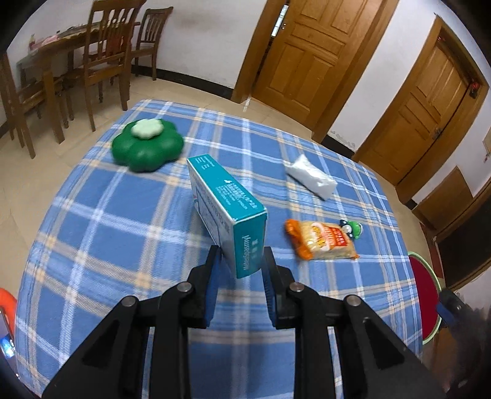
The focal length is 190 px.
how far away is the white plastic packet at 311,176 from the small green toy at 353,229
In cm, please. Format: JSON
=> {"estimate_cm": 9}
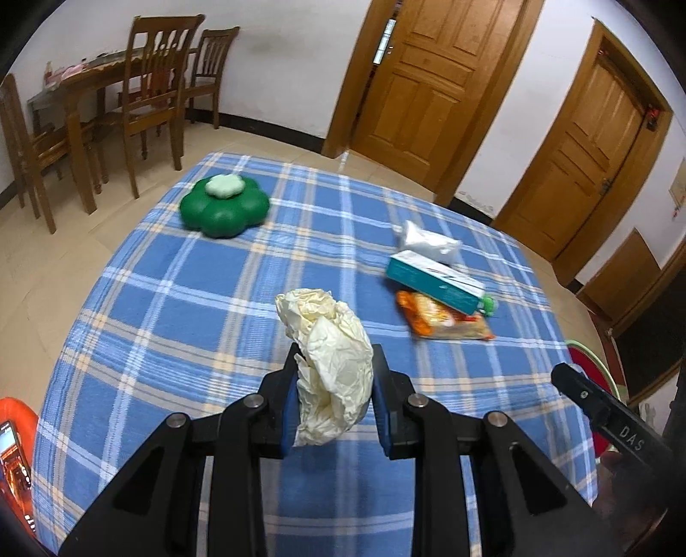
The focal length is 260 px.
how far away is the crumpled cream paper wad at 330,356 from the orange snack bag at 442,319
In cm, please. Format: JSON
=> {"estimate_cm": 15}
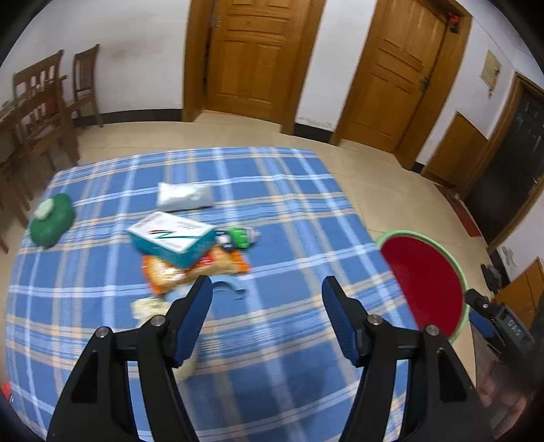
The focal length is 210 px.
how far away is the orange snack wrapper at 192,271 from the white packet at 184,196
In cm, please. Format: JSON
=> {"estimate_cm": 10}
